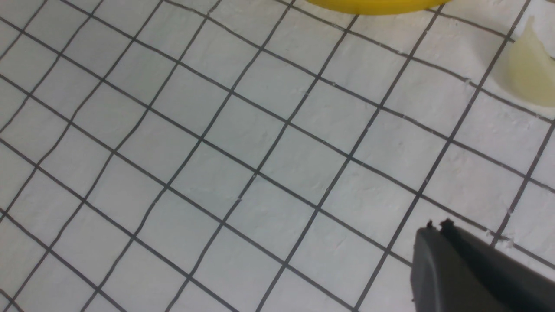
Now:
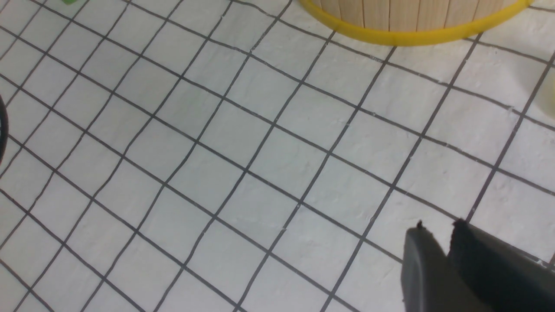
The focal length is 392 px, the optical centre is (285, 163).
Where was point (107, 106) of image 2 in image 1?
[53, 68]
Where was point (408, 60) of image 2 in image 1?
[369, 30]
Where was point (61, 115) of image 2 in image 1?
[3, 77]
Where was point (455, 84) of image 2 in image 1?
[415, 55]
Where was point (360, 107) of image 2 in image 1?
[320, 76]
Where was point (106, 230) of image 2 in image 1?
[51, 200]
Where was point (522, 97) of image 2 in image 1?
[479, 70]
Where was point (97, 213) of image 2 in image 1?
[42, 181]
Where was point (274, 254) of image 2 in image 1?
[228, 224]
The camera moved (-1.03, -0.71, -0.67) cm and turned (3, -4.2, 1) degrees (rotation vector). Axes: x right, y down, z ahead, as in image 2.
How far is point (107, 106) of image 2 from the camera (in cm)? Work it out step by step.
In image 1: (53, 68)
Lens distortion: small
Corrected for the turn = (53, 68) rotated by (-3, 4.2, -1) degrees = (91, 96)
Parallax in x = 91 - 107 = -16 px
Pixels from centre = 91 - 285 = -194 px
Depth = (focal length * move right - pixels from centre * move ahead) / parallax = (392 * (-1.03) - (-194) * (-0.67)) / (-16) = (-403.76 - 129.98) / (-16) = -533.74 / (-16) = 33.4 cm
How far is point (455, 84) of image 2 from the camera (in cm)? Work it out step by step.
In image 1: (415, 55)
Lens distortion: small
Corrected for the turn = (415, 55) rotated by (-3, 4.2, -1) degrees = (444, 72)
Parallax in y = 72 - 84 = -12 px
Pixels from centre = 72 - 163 = -91 px
Depth = (focal length * move down - pixels from centre * move ahead) / parallax = (392 * (-0.71) - (-91) * (-0.67)) / (-12) = (-278.32 - 60.97) / (-12) = -339.29 / (-12) = 28.3 cm
